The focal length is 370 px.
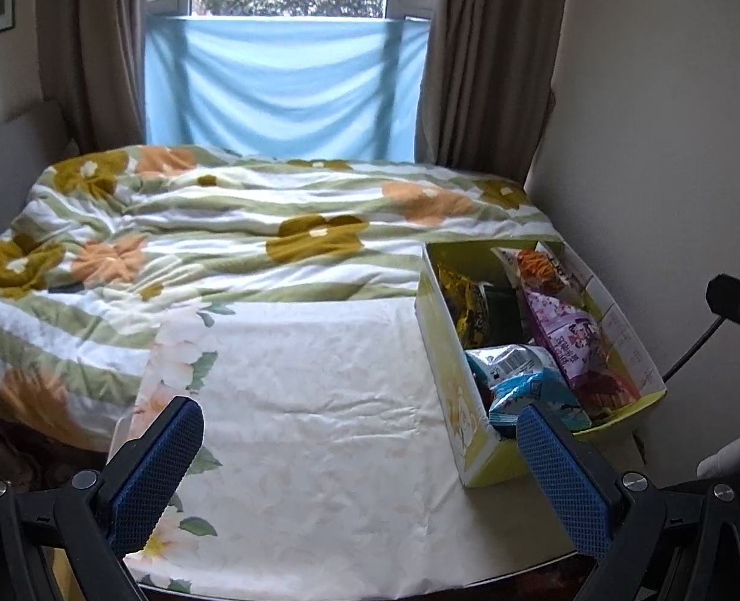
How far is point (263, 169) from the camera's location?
1.247 meters

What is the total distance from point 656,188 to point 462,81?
2.825ft

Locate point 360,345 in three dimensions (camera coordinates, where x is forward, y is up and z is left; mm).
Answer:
(534, -63, 13)

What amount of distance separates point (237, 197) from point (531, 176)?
127.4 cm

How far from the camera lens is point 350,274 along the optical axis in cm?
90.2

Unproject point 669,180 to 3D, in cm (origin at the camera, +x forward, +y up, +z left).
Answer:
(77.6, 33.9, -86.2)

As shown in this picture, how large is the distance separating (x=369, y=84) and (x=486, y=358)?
1.484 metres

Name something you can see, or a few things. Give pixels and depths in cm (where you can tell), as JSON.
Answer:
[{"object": "cream cloth", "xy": [326, 410], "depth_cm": 44.8}, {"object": "curtains", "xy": [83, 34]}, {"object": "quilt", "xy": [241, 228], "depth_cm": 102.2}, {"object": "pale blue sheet", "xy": [290, 89], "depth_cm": 142.5}]

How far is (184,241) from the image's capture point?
0.967 metres

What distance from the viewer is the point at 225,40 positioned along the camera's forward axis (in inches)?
48.10

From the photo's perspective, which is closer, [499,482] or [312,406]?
[499,482]

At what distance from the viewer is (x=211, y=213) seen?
1.032 meters

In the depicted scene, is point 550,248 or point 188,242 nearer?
point 550,248

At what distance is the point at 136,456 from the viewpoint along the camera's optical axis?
0.247 ft

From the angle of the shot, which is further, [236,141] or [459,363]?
[236,141]

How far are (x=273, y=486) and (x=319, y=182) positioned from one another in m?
1.040

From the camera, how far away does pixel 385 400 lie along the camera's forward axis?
46.9 centimetres

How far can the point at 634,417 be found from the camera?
33.3 cm
